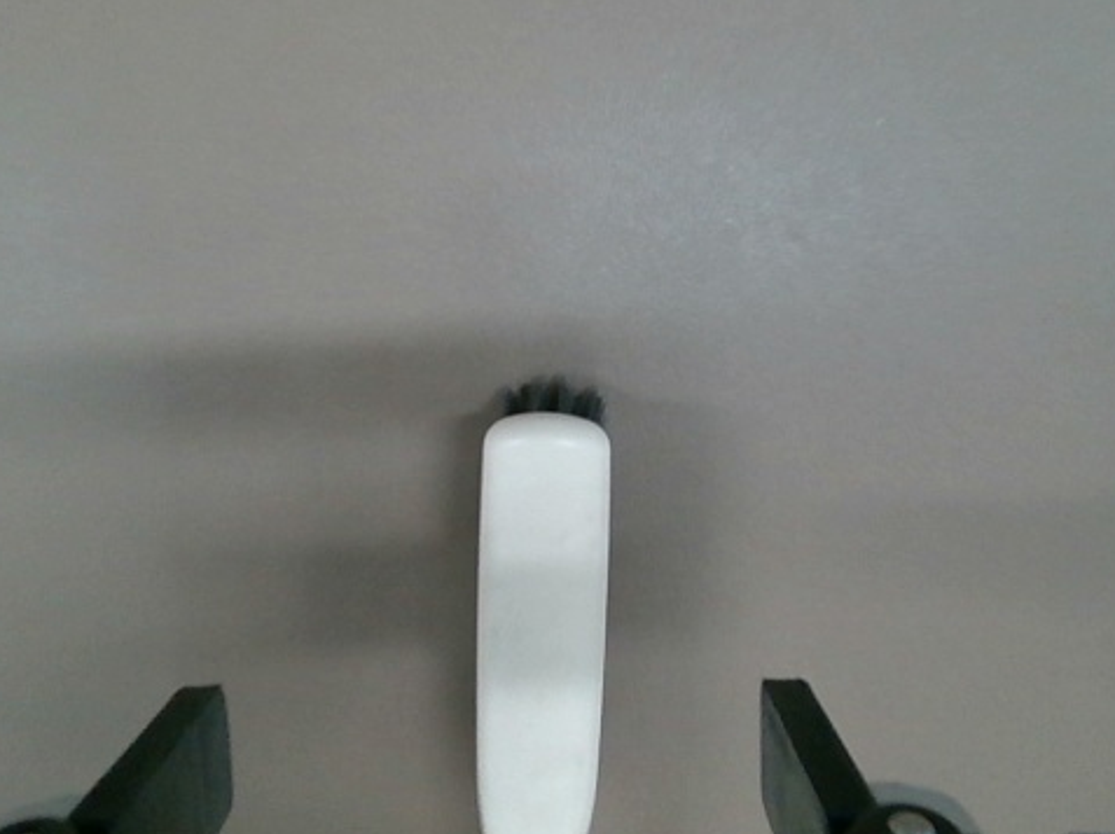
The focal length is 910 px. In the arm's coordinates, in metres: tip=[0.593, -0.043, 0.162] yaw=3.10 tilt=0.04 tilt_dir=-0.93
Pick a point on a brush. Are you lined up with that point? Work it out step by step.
Brush: at (545, 456)
Where the gripper would land: (523, 538)
Offset right in the picture ≈ 0.007 m
Offset up in the picture ≈ 0.025 m
Picture right, in the arm's axes = (cos(yaw), sin(yaw)) = (cos(3.10), sin(3.10)) = (-0.999, 0.042)
Picture up, in the arm's axes = (-sin(yaw), cos(yaw)) = (-0.042, -0.999)
Move = offset right × picture right + offset up × picture up = 0.007 × (-0.999, 0.042) + 0.025 × (-0.042, -0.999) = (-0.008, -0.025) m
Target = tip + move = (0.593, -0.043) + (-0.008, -0.025) = (0.585, -0.068) m
Length of the move = √((-0.008)² + (-0.025)²) = 0.026 m
Lined up (within 0.02 m)? 0.026 ≥ 0.02, so no
